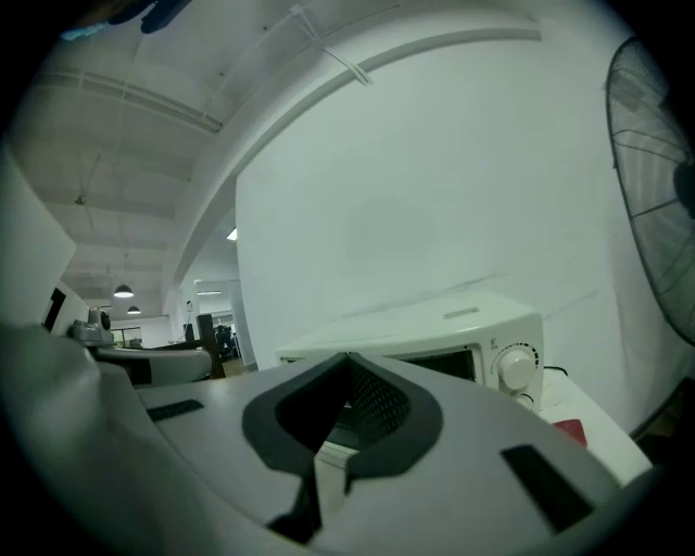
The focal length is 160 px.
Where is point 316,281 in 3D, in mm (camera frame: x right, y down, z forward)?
(-116, 31, 578)

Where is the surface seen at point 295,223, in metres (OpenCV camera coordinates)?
(-0.217, -0.205, 0.638)

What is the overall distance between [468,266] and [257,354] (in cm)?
99.4

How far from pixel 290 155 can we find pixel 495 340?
964 mm

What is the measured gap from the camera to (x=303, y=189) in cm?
62.7

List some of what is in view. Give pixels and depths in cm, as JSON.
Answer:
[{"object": "oven", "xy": [456, 331], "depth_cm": 14.9}]

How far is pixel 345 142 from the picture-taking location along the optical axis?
21.22 inches

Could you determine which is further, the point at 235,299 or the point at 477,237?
the point at 235,299

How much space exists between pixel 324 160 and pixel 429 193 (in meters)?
0.44

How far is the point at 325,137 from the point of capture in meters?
0.59

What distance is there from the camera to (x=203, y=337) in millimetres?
1315

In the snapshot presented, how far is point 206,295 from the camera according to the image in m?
3.36

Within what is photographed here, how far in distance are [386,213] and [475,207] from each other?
248mm

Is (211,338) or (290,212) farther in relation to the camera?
(211,338)

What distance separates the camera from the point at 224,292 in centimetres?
367.3

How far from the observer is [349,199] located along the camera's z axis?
524 millimetres

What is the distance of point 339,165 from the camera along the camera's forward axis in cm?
54.8

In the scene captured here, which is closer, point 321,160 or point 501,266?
point 501,266
